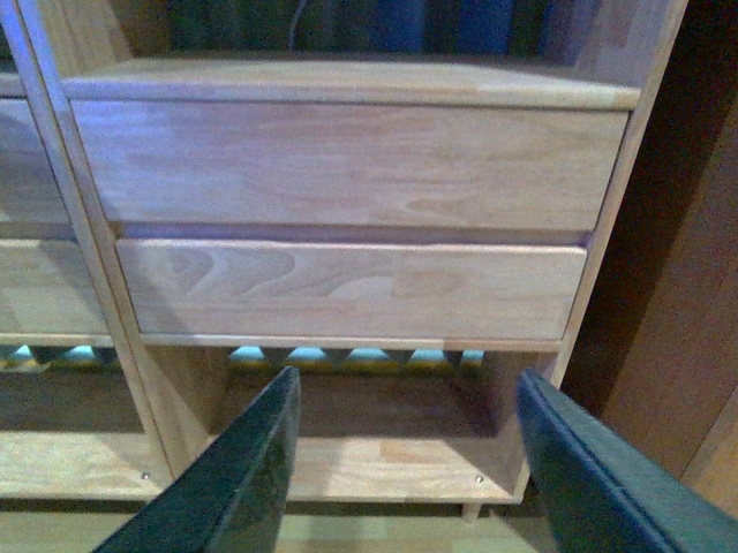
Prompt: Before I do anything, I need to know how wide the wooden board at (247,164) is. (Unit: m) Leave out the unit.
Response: 0.12

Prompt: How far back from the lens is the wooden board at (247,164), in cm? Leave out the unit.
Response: 46

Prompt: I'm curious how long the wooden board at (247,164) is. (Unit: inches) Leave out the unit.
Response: 21

